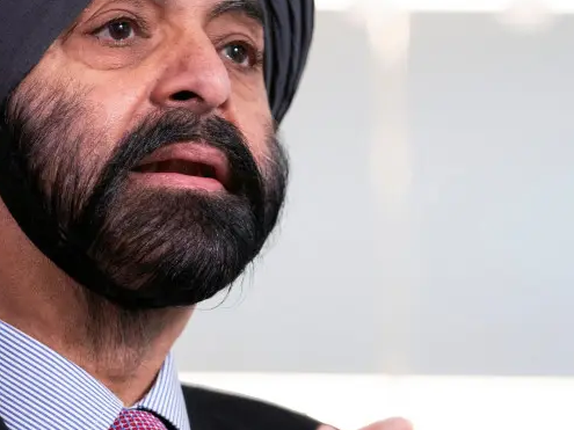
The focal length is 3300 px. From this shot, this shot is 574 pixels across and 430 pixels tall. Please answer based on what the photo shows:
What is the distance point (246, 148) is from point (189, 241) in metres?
0.15

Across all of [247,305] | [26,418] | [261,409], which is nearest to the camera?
[26,418]

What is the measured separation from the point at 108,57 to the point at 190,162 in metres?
0.15

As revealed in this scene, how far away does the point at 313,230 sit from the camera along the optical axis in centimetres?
553

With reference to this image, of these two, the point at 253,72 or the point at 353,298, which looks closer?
the point at 253,72

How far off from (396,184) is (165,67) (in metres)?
2.56

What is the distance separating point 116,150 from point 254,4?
32 cm

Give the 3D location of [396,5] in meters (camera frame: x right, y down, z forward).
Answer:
(0.19, -0.36, 5.63)

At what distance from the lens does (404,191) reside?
5536mm

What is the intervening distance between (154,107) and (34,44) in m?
0.13

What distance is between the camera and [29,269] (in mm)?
3046

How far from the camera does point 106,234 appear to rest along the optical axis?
9.48ft

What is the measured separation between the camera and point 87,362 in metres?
3.04

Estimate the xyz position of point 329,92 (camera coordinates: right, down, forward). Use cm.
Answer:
(7, -21, 558)

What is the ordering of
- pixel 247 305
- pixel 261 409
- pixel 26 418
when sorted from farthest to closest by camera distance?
1. pixel 247 305
2. pixel 261 409
3. pixel 26 418

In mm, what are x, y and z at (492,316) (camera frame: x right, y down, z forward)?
(344, 171, 5548)

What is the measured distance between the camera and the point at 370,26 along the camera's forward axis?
5.62 m

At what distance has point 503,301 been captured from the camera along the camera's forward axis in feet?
18.2

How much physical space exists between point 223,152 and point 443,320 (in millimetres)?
2606

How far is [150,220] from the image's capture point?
2.90 metres

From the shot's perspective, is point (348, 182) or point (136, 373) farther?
point (348, 182)

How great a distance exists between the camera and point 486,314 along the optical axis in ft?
18.2

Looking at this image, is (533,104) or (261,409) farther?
(533,104)
